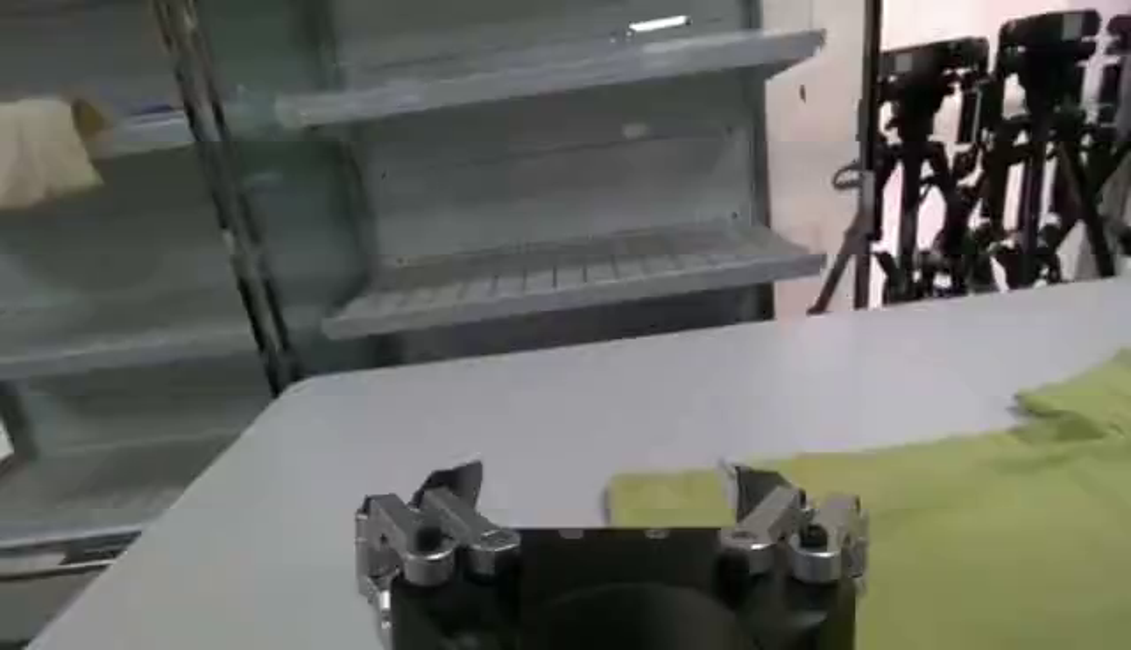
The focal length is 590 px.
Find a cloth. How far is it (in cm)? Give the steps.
Pixel: (48, 170)
Edge pixels: (50, 99), (50, 198)
Size in pixels = 198 − 99 = 99 px
Physical size ≈ 15.4 cm
Depth = focal length × physical size ÷ size in pixels = 590 × 15.4 ÷ 99 = 91.8 cm
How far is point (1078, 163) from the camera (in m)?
1.179
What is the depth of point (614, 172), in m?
1.316
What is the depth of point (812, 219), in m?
1.364
